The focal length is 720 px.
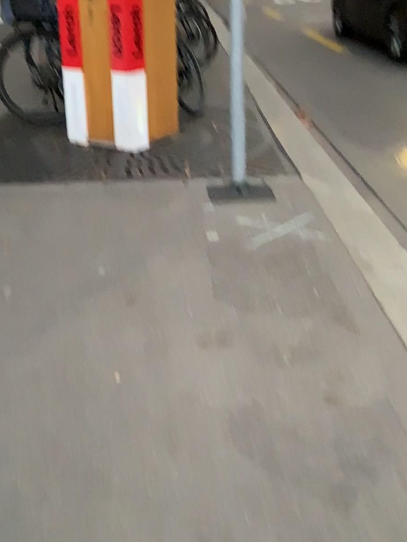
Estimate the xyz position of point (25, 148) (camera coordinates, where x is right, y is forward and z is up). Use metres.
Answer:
(-1.18, 4.70, 0.80)

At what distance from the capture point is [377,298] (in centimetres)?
263

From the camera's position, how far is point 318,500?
170 centimetres

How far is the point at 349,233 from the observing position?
10.7 ft

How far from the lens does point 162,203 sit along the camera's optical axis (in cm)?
364

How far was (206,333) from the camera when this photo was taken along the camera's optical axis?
2.41 meters

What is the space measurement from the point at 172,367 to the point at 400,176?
254cm

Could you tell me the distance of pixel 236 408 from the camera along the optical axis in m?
2.03

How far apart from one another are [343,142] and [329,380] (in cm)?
301

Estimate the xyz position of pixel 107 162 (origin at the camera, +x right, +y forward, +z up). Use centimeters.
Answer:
(-59, 441, 67)

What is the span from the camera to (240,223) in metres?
3.36

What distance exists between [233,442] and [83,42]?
10.8ft

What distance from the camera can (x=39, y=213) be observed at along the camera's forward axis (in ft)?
11.6

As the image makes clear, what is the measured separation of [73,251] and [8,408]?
1137mm

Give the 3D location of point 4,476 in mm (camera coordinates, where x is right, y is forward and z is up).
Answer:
(-475, 1775, -489)

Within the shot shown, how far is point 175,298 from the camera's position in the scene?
2637 mm
